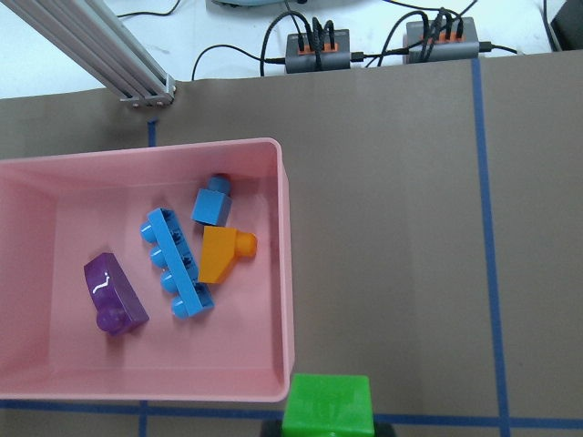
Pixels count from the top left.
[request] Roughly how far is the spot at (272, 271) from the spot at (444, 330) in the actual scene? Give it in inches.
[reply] 7.8
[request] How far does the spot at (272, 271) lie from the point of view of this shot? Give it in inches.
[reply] 19.3
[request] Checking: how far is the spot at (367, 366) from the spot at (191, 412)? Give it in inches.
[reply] 8.1
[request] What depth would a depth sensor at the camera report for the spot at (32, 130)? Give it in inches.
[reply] 22.6
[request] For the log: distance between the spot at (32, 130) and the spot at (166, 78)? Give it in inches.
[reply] 8.4
